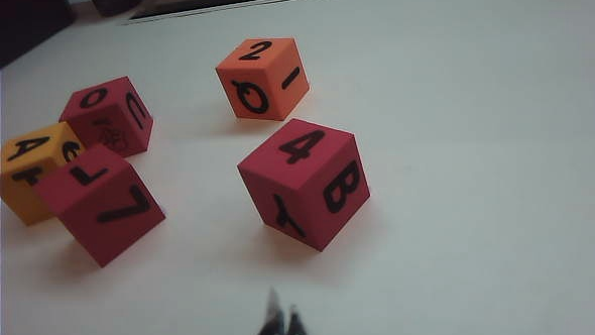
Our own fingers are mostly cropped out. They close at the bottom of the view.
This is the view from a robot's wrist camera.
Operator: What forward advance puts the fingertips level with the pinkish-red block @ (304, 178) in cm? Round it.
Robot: 14 cm
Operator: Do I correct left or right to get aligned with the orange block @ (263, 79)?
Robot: Left
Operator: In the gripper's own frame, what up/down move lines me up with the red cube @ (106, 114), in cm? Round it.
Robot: Down 9 cm
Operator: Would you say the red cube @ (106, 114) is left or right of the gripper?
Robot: Left
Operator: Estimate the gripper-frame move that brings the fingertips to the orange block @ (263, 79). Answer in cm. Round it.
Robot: Left 5 cm; down 6 cm; forward 28 cm
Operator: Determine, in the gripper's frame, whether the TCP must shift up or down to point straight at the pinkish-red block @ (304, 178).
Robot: Down
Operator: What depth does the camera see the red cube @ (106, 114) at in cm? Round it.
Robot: 38 cm
